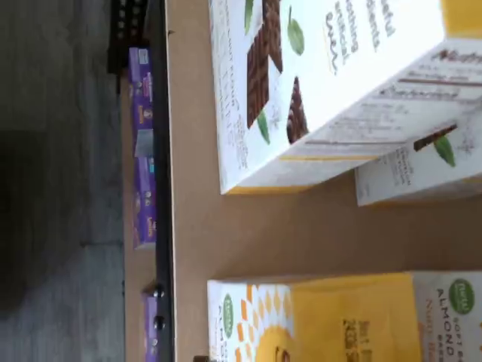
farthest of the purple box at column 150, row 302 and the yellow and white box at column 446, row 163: the purple box
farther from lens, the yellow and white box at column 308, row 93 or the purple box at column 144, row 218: the purple box
